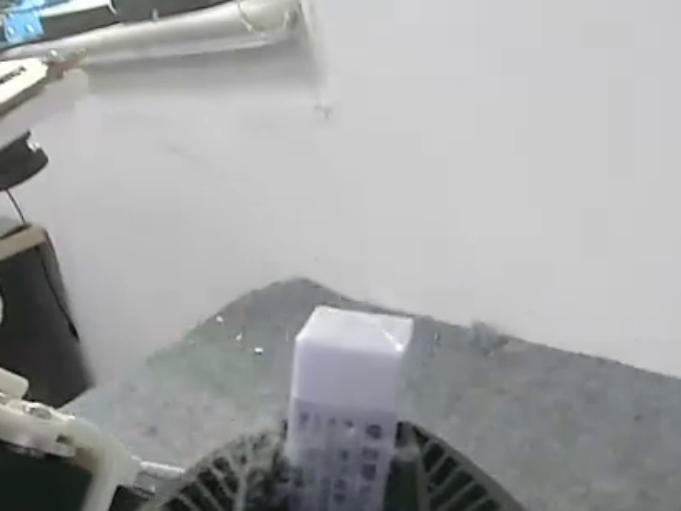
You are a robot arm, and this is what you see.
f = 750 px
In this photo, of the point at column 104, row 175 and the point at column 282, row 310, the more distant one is the point at column 104, row 175.
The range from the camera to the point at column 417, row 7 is 504 mm.
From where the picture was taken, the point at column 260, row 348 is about 617 mm away.
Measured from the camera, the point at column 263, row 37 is 583 mm away.
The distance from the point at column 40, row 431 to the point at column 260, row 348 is 475 mm.
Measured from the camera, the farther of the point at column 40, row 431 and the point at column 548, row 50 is the point at column 548, row 50.
